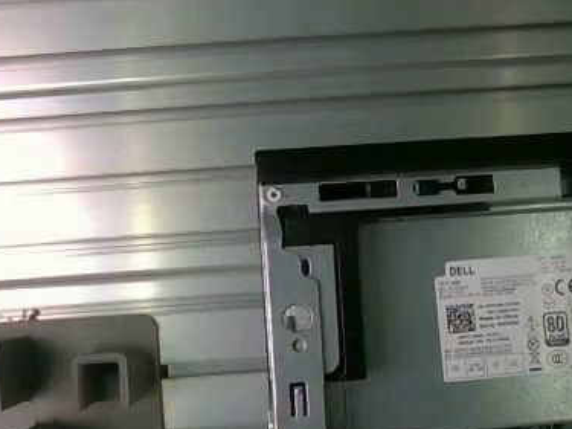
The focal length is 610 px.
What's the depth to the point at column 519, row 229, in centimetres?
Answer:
Around 21.8 cm.
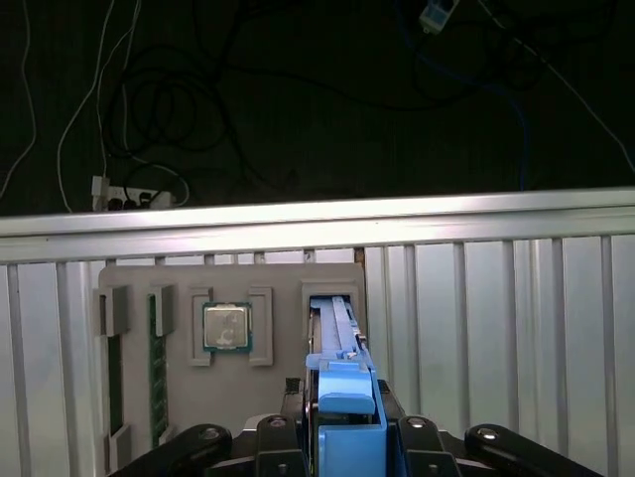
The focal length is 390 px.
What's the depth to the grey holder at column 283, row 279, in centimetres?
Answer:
Around 30.8 cm.
